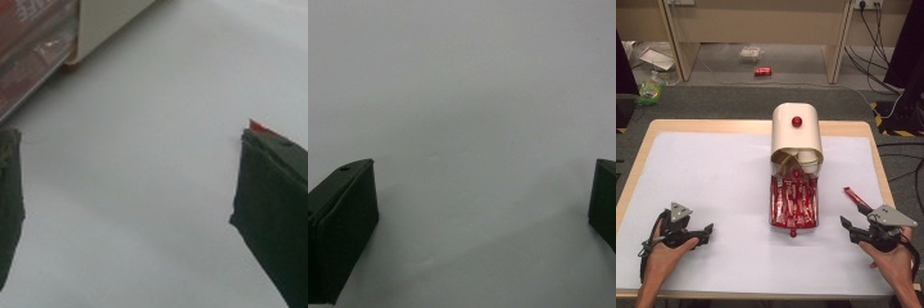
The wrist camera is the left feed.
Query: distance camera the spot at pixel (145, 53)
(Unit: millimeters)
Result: The z-distance from the camera to the spot at pixel (145, 53) is 259 mm.
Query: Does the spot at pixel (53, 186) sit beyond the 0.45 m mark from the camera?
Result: No.
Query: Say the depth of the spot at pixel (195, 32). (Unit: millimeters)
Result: The z-distance from the camera to the spot at pixel (195, 32) is 286 mm.
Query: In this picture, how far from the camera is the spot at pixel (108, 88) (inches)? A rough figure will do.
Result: Looking through the camera, the spot at pixel (108, 88) is about 9 in away.
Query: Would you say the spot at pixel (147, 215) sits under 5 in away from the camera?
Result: No.
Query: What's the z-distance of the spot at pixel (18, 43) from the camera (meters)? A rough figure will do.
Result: The spot at pixel (18, 43) has a depth from the camera of 0.17 m.
